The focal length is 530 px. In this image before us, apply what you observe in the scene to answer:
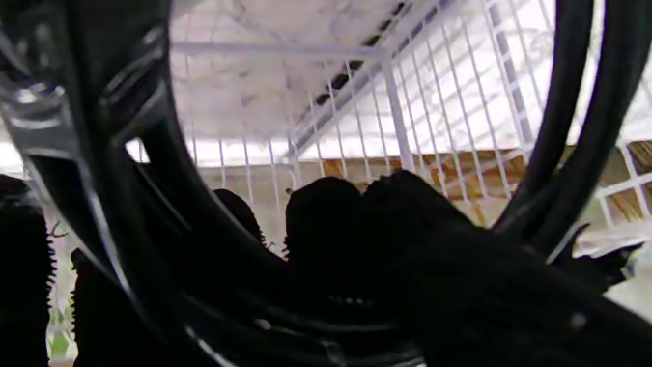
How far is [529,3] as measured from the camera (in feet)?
1.098

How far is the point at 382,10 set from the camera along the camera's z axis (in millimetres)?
315

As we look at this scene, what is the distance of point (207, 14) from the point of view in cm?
28.8

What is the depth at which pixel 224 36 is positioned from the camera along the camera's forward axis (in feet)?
1.026

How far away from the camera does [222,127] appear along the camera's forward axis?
44.2 centimetres

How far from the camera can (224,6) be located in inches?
11.23

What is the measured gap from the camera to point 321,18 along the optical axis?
0.313m
